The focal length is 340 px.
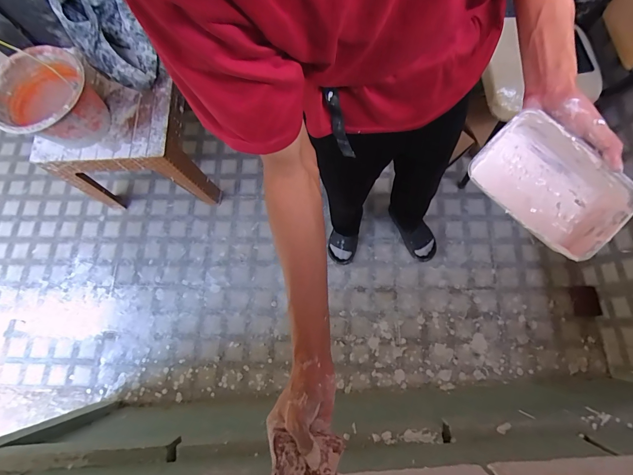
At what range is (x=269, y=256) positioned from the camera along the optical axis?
1439mm

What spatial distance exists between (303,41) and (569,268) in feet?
4.809

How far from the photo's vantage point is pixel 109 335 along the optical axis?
136.8 cm

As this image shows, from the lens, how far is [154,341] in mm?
1373

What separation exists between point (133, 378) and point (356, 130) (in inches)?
50.86

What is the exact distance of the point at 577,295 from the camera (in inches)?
49.58

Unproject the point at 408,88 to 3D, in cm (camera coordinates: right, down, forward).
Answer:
(12.9, -21.0, 45.9)

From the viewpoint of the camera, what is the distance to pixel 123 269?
4.801 feet

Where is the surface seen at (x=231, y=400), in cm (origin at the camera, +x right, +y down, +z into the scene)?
(-31.0, 59.8, 130.1)

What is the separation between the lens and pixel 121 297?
4.697 feet

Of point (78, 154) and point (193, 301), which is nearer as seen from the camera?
point (78, 154)

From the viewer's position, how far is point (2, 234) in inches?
57.28

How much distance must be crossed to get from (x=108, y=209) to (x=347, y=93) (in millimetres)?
1419

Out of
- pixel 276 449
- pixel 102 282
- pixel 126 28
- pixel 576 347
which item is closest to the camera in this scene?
pixel 276 449

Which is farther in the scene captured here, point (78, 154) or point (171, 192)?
point (171, 192)

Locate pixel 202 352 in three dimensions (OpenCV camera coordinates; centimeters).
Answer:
(-44.4, 44.7, 137.1)

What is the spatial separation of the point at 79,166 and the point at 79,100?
258mm

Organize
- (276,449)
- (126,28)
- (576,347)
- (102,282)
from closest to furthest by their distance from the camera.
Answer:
(276,449) < (126,28) < (576,347) < (102,282)

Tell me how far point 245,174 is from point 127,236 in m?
0.566

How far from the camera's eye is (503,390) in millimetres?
1235

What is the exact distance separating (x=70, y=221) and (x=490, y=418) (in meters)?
1.816

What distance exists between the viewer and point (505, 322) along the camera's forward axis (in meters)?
1.287

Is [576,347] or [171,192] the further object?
[171,192]
